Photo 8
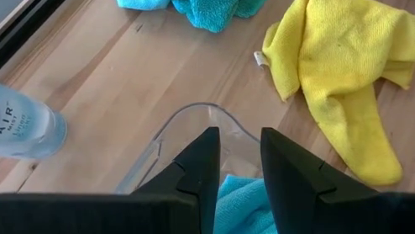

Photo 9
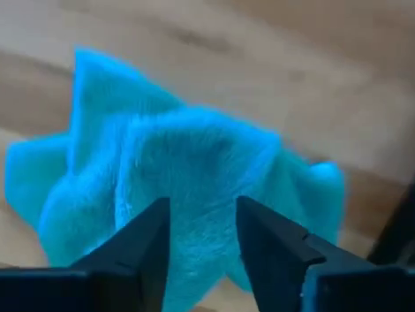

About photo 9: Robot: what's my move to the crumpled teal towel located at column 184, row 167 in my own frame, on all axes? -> left 0.8 cm, up 0.7 cm, forward 2.2 cm
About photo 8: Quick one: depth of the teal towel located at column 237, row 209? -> ~23.9 cm
